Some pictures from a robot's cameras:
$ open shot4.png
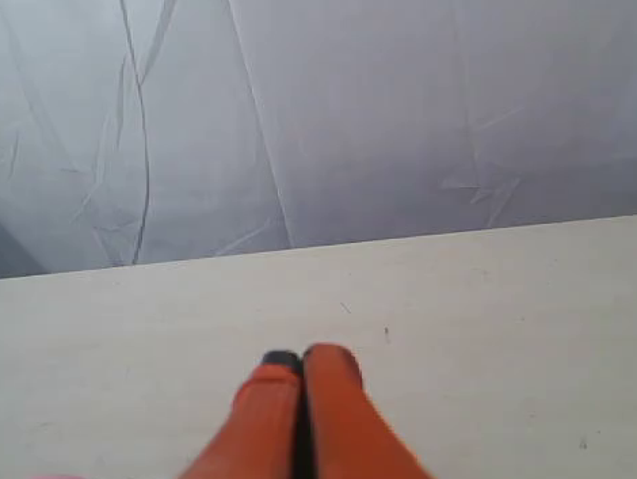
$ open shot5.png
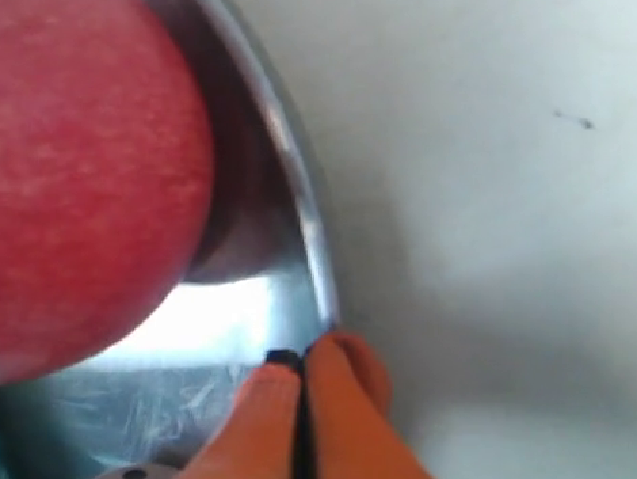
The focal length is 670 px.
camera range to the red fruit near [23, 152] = 9.4 cm
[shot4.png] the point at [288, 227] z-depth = 86.6 cm
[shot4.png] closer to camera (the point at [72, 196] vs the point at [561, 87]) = the point at [561, 87]
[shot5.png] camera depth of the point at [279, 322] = 14.3 cm
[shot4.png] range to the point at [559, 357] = 47.6 cm
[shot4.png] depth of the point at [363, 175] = 81.4 cm
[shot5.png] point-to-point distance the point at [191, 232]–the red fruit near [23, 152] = 3.4 cm
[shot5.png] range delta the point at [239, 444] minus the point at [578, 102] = -3.6 cm
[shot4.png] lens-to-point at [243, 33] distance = 76.8 cm
